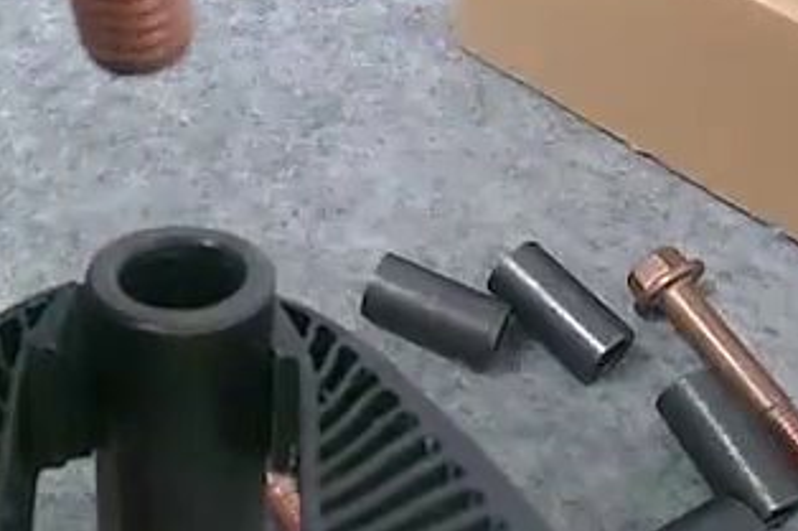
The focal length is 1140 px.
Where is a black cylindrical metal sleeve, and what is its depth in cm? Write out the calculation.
Location: (745, 468)
Opposite edges: (702, 472), (762, 425)
Span in the image = sqrt((762 - 702)**2 + (472 - 425)**2) = 76 px
Physical span ~ 1.7 cm
Distance from the camera = focal length * physical span / span in the image = 1140 * 1.7 / 76 = 25.5 cm
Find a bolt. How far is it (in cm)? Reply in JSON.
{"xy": [667, 278], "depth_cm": 28.7}
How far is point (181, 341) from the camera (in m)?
0.113
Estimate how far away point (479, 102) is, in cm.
34.7
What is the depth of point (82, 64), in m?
0.353
